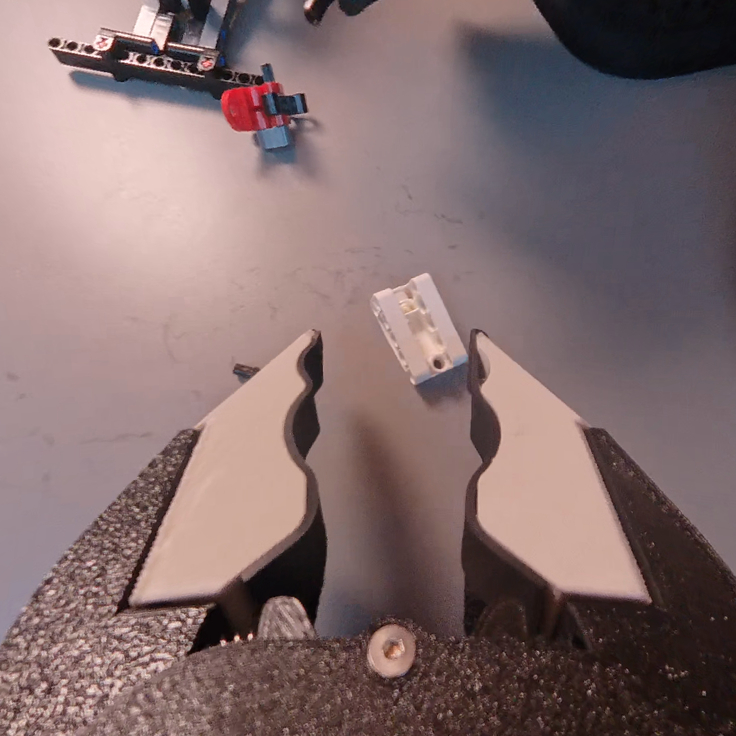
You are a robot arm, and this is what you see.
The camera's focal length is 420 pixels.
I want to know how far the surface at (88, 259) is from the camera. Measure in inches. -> Roughly 7.5in.
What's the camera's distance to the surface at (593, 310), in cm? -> 18.3cm from the camera.
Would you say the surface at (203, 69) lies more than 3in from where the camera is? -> Yes
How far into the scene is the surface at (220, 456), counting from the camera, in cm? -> Maybe 8.9cm.
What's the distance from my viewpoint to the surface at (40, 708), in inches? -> About 2.1in.
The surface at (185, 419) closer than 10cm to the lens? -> No
